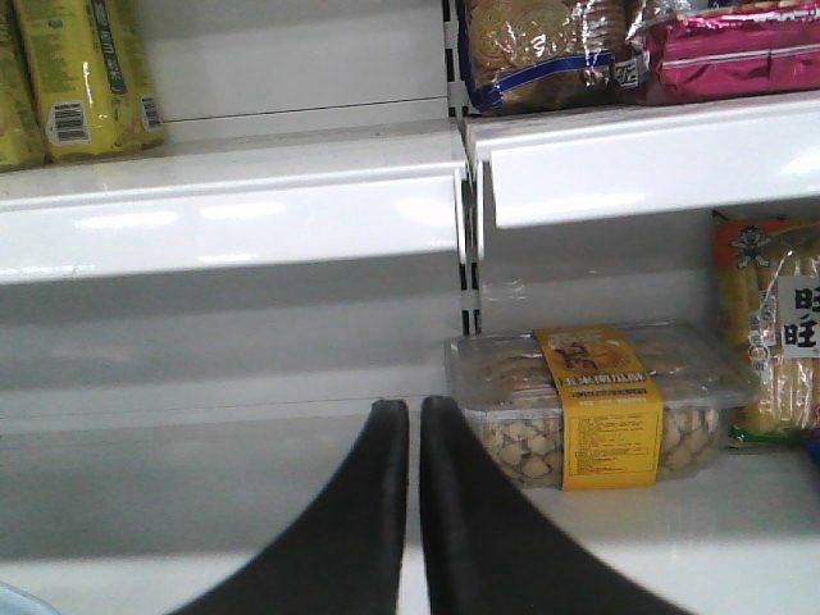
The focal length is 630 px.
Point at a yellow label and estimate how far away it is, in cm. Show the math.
Position in the image: (610, 397)
Edge pixels: (564, 413), (660, 396)
Span in the image = sqrt((660 - 564)**2 + (413 - 396)**2) = 97 px
Real span ~ 7.2 cm
Depth = focal length * real span / span in the image = 630 * 7.2 / 97 = 46.8 cm
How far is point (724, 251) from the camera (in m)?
0.561
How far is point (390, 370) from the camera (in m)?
0.657
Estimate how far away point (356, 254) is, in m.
0.251
